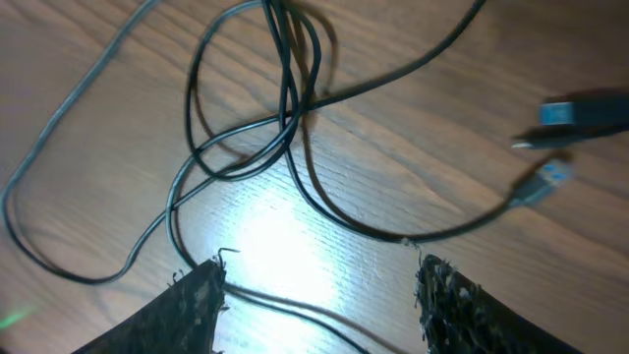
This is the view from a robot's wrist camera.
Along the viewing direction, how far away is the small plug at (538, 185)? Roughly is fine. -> 8 inches from the camera.
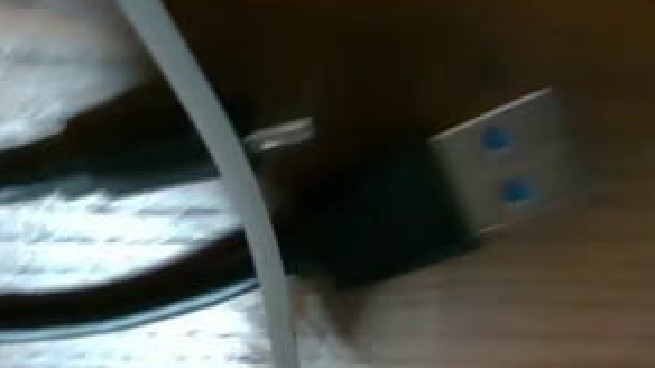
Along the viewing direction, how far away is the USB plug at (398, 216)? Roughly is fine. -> 3 inches from the camera.
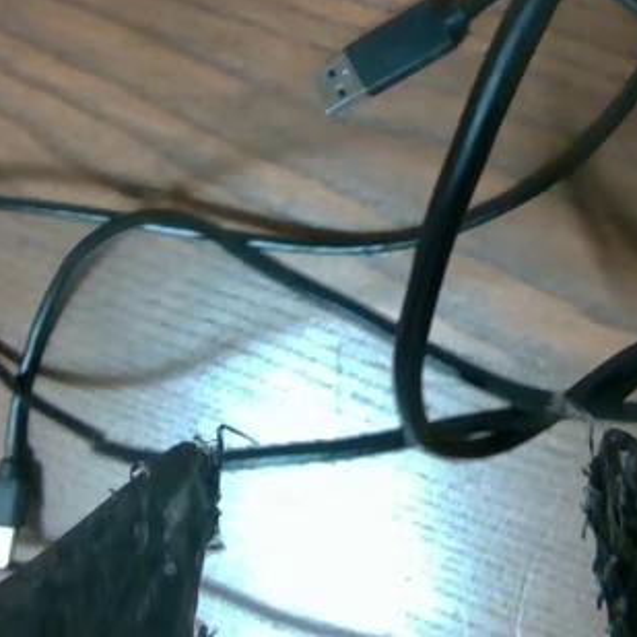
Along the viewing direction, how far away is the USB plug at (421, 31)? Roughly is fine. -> 7 inches from the camera.
